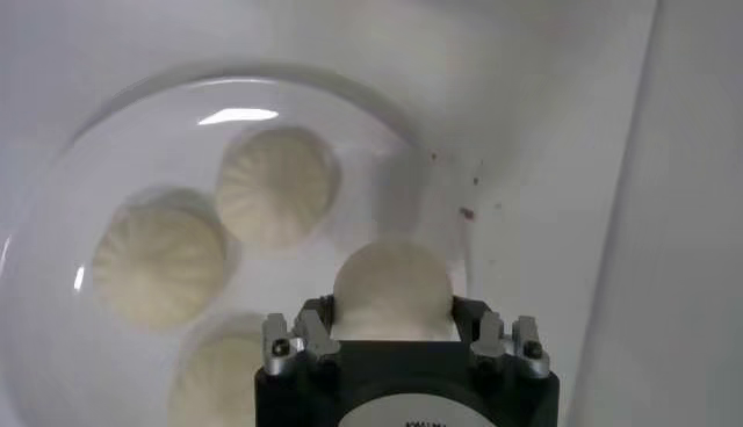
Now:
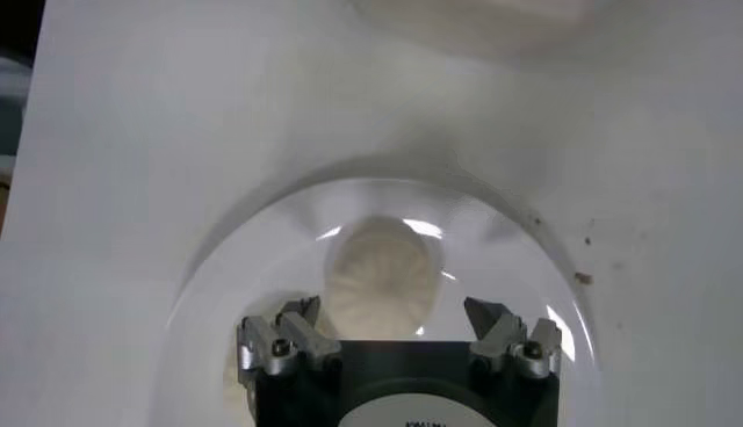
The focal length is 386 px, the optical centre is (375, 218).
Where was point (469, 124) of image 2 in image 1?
[387, 51]
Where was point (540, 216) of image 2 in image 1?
[439, 151]
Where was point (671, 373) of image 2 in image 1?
[527, 306]
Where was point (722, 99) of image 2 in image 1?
[607, 77]
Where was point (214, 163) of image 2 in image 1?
[108, 33]
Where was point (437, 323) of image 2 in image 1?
[327, 236]
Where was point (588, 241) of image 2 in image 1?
[475, 181]
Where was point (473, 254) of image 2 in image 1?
[370, 174]
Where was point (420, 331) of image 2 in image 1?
[310, 241]
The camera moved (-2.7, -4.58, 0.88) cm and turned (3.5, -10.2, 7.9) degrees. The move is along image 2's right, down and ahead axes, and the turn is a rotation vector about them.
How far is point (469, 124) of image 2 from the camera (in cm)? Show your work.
Match in image 1: (387, 51)
Lens distortion: small
Corrected for the turn = (387, 51) rotated by (-3.5, 10.2, -7.9) degrees = (434, 71)
Disparity in y = 71 − 124 = -53 px
Pixels from centre = 71 − 218 = -147 px
Depth = (focal length × move down − pixels from centre × move ahead) / disparity = (386 × (-4.58) − (-147) × 0.88) / (-53) = (-1767.88 − (-129.36)) / (-53) = -1638.52 / (-53) = 30.9 cm
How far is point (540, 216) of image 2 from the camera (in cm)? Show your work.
Match in image 1: (439, 151)
Lens distortion: small
Corrected for the turn = (439, 151) rotated by (-3.5, 10.2, -7.9) degrees = (503, 159)
Disparity in y = 159 − 216 = -57 px
Pixels from centre = 159 − 218 = -59 px
Depth = (focal length × move down − pixels from centre × move ahead) / disparity = (386 × (-4.58) − (-59) × 0.88) / (-57) = (-1767.88 − (-51.92)) / (-57) = -1715.96 / (-57) = 30.1 cm
